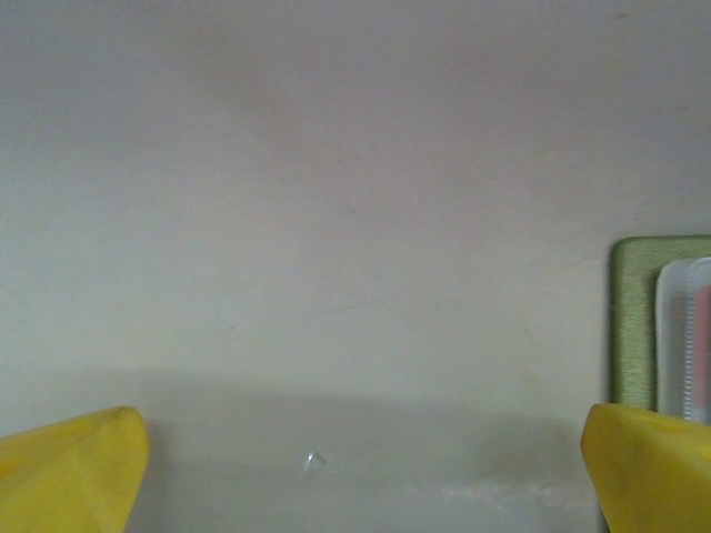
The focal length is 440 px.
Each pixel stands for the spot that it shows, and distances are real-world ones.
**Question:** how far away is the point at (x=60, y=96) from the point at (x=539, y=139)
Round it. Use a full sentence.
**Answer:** The distance of the point at (x=539, y=139) from the point at (x=60, y=96) is about 12 cm.

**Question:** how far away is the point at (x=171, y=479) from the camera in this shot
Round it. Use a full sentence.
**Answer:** From the viewpoint of this photo, the point at (x=171, y=479) is 11 cm away.

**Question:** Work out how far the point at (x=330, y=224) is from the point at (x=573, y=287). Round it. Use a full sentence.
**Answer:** From the point at (x=330, y=224) to the point at (x=573, y=287) it is 6 cm.

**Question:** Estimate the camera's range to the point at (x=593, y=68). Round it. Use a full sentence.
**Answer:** The range from the camera to the point at (x=593, y=68) is 10 cm.

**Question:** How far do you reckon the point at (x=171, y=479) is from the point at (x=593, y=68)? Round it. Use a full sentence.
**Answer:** The 3D distance between the point at (x=171, y=479) and the point at (x=593, y=68) comes to 14 cm.

